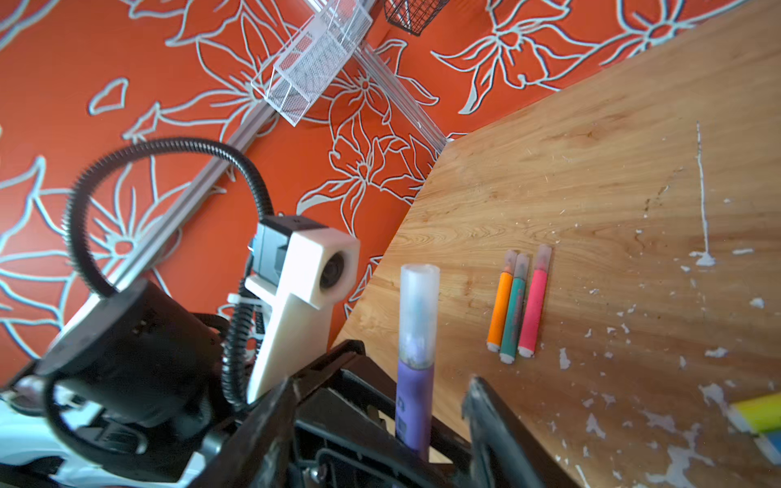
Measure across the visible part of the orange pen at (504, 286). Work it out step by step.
Real size: about 13.6 cm
Edge pixels: (491, 351), (512, 250)
Apparent size = sqrt((512 - 491)^2 + (351 - 250)^2) = 103 px
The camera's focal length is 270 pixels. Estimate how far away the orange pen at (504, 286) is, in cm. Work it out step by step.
Distance from the camera = focal length * real size / apparent size = 270 * 13.6 / 103 = 35.7 cm
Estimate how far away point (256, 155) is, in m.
0.633
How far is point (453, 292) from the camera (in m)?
0.442
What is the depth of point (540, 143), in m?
0.493
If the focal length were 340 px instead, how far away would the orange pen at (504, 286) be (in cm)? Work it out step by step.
Distance from the camera = focal length * real size / apparent size = 340 * 13.6 / 103 = 44.9 cm
